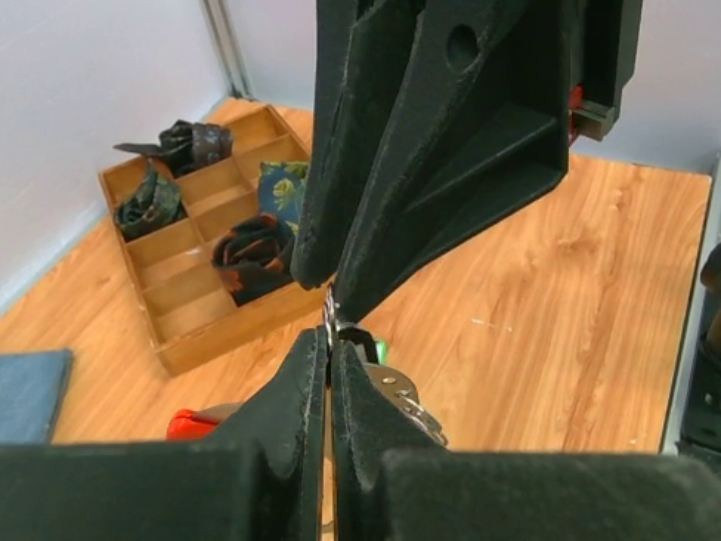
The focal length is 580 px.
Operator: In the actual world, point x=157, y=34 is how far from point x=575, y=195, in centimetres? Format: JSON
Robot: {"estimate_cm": 61.6}
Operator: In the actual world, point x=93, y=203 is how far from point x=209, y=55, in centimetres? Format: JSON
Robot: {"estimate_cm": 31.6}
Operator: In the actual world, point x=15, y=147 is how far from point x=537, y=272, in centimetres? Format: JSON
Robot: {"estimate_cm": 62.3}
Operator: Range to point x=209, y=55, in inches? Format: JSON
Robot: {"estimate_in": 36.4}
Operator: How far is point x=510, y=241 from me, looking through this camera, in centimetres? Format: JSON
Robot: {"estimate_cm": 65.5}
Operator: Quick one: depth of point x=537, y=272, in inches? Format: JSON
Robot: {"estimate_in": 24.4}
